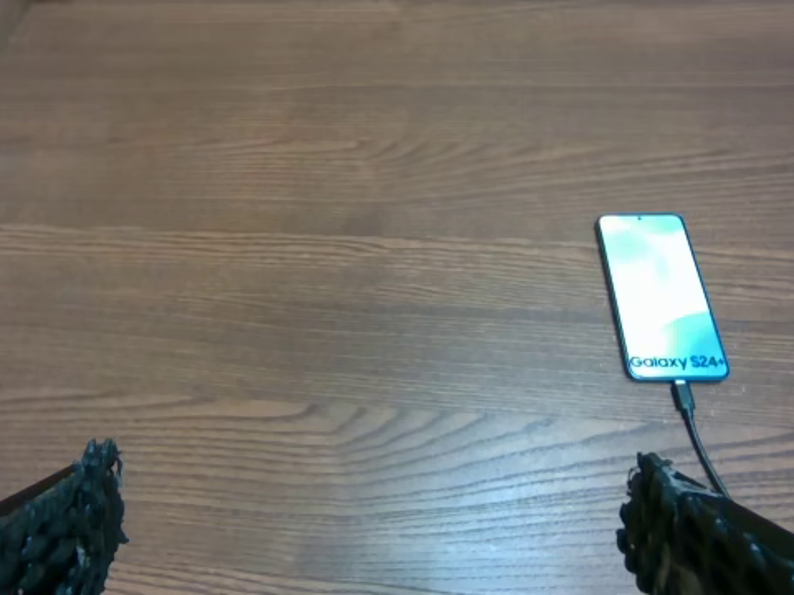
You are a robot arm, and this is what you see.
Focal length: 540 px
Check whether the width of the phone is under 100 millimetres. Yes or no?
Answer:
Yes
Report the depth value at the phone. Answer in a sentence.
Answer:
The camera is 432 millimetres from the phone.
